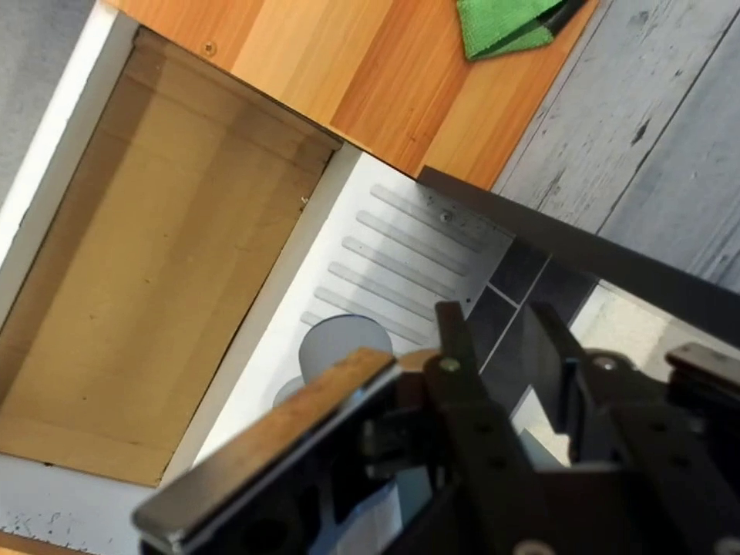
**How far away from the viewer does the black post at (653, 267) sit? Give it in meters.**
0.157 m from the camera.

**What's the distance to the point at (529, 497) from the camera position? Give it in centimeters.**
It's roughly 7.6 cm from the lens.

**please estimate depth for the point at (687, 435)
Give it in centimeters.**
I'd estimate 9.2 cm.

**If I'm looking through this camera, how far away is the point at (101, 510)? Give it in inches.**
That's 17.2 in.

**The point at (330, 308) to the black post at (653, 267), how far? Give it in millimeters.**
I get 236 mm.

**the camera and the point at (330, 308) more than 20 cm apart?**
yep

